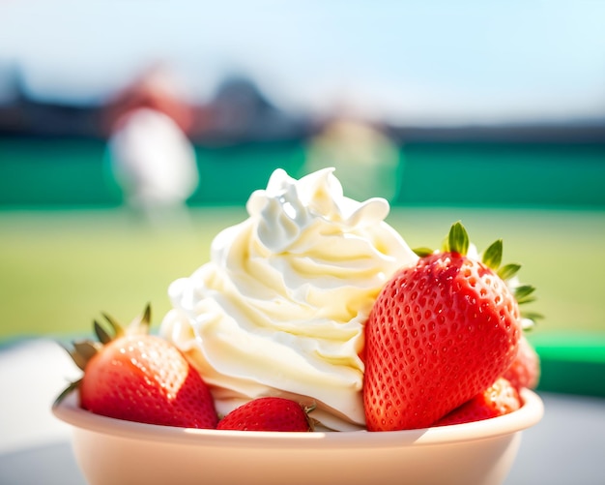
How far off is the surface at [457, 252] from whoever took this picture in inches? -> 10.5 in
depth from camera for the cream swirl
Report lengths in inches. -> 11.1 in
Depth reading at the surface at [488, 363] in inches? -> 10.1 in
